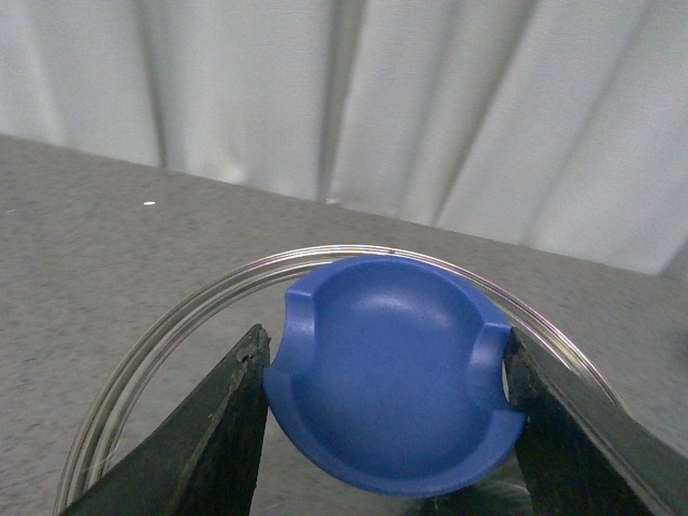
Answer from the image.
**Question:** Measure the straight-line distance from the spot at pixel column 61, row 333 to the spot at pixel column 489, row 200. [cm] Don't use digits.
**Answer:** Forty centimetres

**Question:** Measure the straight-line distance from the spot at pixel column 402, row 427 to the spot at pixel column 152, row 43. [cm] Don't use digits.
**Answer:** Forty-five centimetres

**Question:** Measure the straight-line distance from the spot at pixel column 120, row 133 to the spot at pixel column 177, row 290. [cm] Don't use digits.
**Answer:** Twenty-two centimetres

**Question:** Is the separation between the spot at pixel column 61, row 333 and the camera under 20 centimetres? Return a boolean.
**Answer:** False

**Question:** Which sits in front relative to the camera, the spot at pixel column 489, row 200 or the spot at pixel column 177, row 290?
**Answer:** The spot at pixel column 177, row 290

